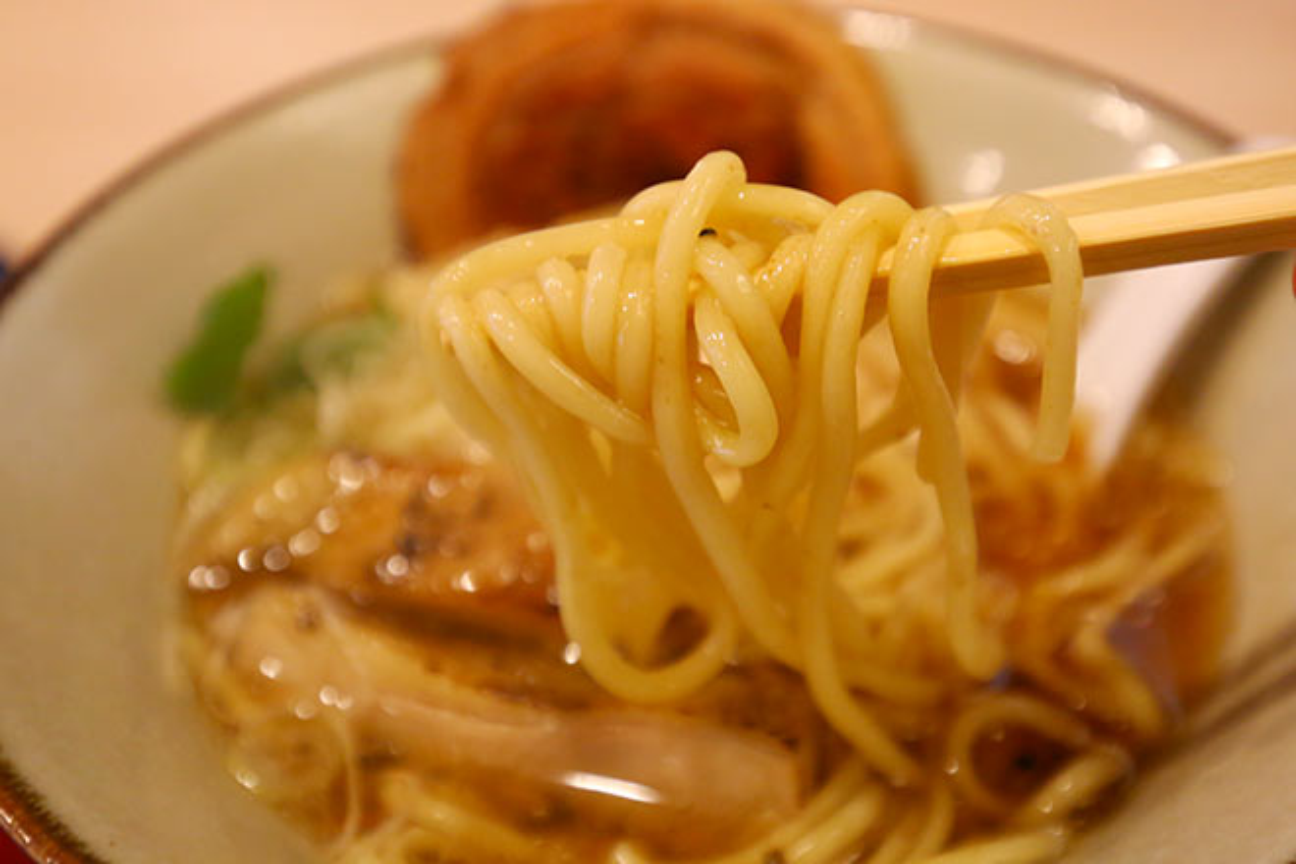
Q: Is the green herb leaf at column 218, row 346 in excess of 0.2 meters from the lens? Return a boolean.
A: true
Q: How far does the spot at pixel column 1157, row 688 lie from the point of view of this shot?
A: About 22.8 centimeters.
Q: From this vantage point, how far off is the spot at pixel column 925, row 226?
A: I'd estimate 18.1 centimeters.
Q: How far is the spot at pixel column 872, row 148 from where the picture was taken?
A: About 28.0 centimeters.
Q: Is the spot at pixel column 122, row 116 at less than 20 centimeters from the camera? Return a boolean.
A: false
